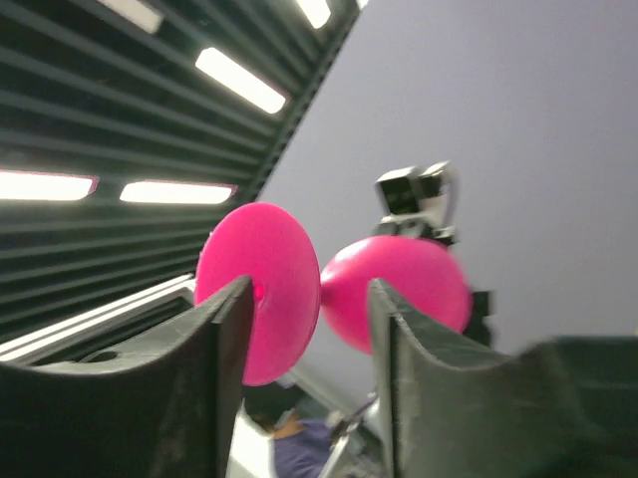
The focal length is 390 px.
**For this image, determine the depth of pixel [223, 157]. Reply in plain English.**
Approximately 11.1 feet.

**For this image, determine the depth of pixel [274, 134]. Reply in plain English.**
Approximately 12.8 feet.

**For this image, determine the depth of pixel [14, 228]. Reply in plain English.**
Approximately 6.6 feet.

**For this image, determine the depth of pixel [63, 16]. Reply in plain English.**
Approximately 5.4 feet.

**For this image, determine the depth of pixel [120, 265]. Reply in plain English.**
Approximately 9.9 feet.

